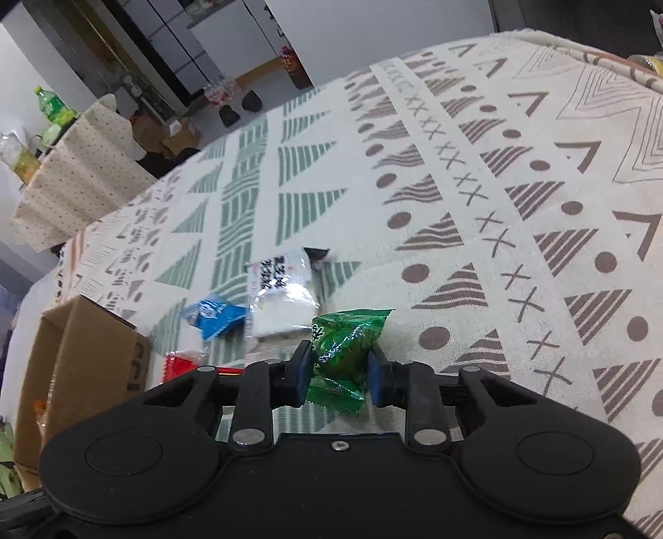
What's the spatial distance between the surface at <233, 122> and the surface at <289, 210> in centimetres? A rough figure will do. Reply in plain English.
The real-world distance between the surface at <233, 122> and the surface at <289, 210> is approximately 181 centimetres.
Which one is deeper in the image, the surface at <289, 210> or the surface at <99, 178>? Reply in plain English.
Of the pair the surface at <99, 178> and the surface at <289, 210>, the one farther out is the surface at <99, 178>.
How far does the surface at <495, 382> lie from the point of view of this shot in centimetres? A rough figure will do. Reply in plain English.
From the viewpoint of this photo, the surface at <495, 382> is 8 centimetres away.
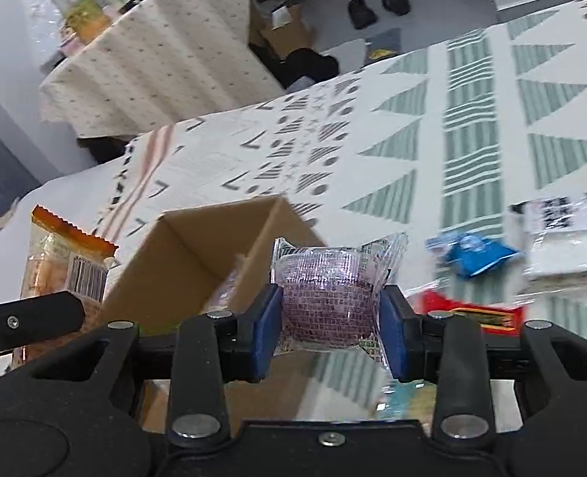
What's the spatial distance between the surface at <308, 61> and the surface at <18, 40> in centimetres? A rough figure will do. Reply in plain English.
The real-world distance between the surface at <308, 61> and the surface at <18, 40> is approximately 121 centimetres.
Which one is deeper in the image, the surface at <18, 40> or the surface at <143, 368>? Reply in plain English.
Of the pair the surface at <143, 368> and the surface at <18, 40>, the one farther out is the surface at <18, 40>.
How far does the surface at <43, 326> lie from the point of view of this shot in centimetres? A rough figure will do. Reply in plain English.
From the viewpoint of this photo, the surface at <43, 326> is 16 centimetres away.
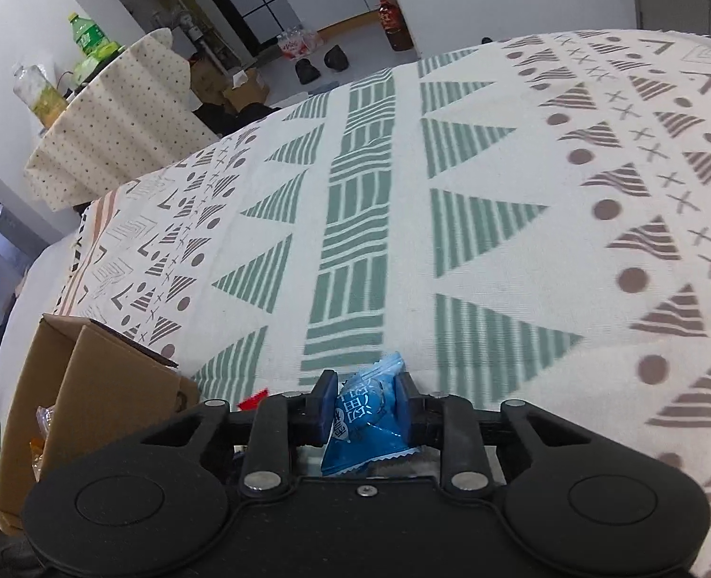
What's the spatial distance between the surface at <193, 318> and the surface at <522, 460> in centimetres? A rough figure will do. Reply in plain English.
The real-world distance between the surface at <193, 318> and the surface at <522, 460> is approximately 27 centimetres.
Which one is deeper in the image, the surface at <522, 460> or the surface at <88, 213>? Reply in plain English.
Of the pair the surface at <88, 213> and the surface at <522, 460>, the one farther out is the surface at <88, 213>.
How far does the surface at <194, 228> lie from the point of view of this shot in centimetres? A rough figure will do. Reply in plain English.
From the viewpoint of this photo, the surface at <194, 228> is 36 centimetres away.
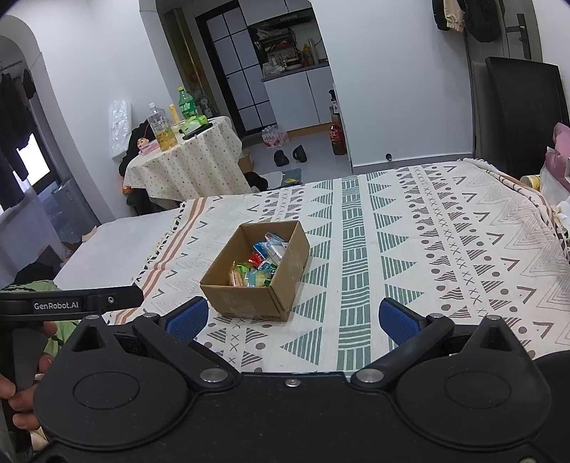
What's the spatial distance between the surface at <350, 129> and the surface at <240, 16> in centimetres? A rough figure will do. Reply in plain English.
The real-world distance between the surface at <350, 129> and the surface at <240, 16> is approximately 242 centimetres.
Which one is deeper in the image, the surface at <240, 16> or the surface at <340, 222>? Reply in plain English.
Of the pair the surface at <340, 222> and the surface at <240, 16>, the one farther out is the surface at <240, 16>.
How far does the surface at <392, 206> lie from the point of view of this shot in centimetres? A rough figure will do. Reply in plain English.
From the viewpoint of this photo, the surface at <392, 206> is 67 centimetres away.
